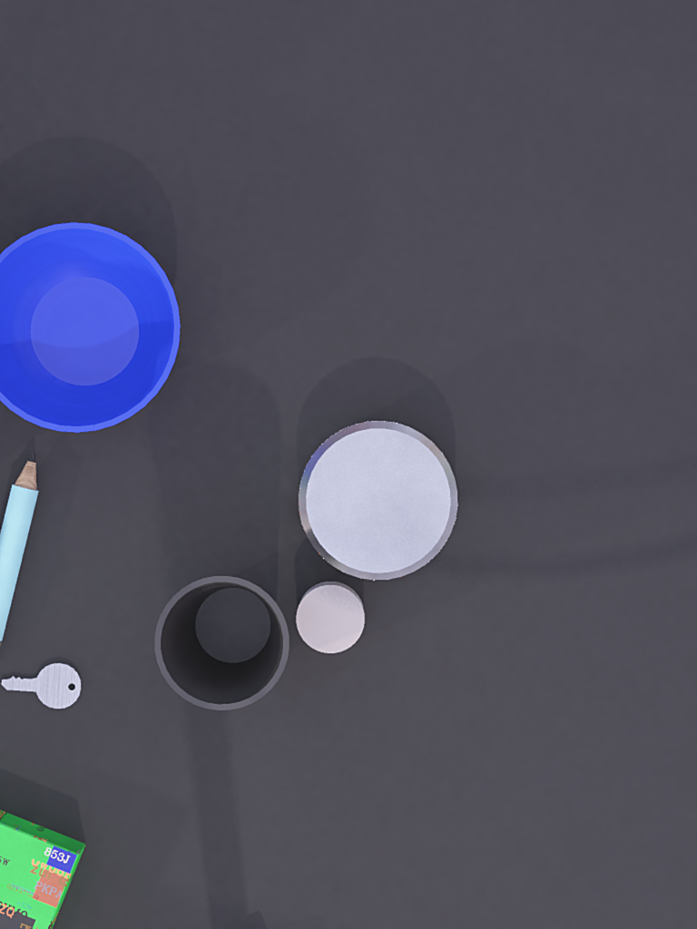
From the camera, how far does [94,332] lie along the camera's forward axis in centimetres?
108.5

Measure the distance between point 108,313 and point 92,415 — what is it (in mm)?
59

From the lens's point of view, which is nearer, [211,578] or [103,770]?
[211,578]

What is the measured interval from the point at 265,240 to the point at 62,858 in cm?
35.2

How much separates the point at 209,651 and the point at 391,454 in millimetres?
150

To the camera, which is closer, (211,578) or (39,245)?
(211,578)

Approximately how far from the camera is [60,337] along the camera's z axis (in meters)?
1.085

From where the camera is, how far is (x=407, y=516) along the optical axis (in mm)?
1055

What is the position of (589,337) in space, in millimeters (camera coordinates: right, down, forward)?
(132, -69, 1089)

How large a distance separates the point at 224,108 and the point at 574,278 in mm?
213

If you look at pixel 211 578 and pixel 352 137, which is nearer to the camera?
pixel 211 578

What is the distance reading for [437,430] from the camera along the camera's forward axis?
1089 mm

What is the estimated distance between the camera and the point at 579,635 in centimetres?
109.1

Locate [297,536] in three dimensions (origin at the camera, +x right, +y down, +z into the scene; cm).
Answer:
(-2.8, 4.0, 109.0)

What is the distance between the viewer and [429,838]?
43.00 inches

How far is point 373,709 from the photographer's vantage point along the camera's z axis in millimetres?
1091

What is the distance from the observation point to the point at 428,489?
105.5cm
